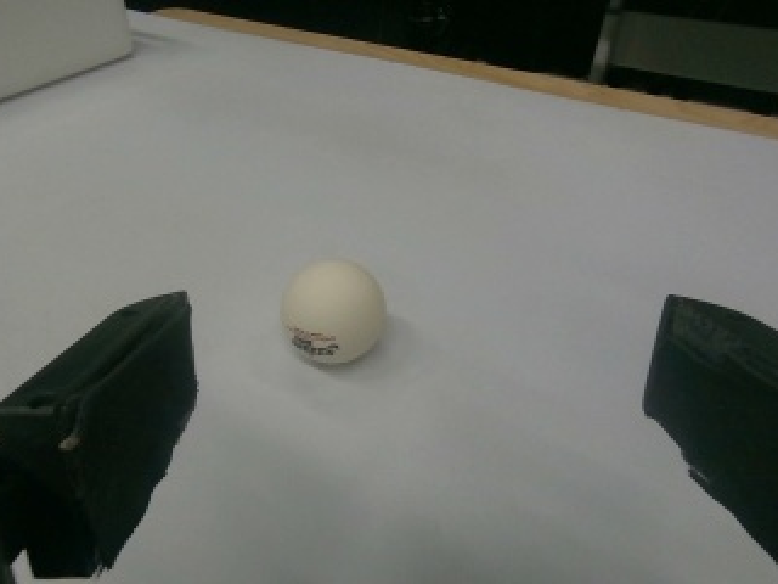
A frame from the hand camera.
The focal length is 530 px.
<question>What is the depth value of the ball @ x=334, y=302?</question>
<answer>18.9 centimetres</answer>
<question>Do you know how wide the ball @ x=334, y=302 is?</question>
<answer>3.8 centimetres</answer>
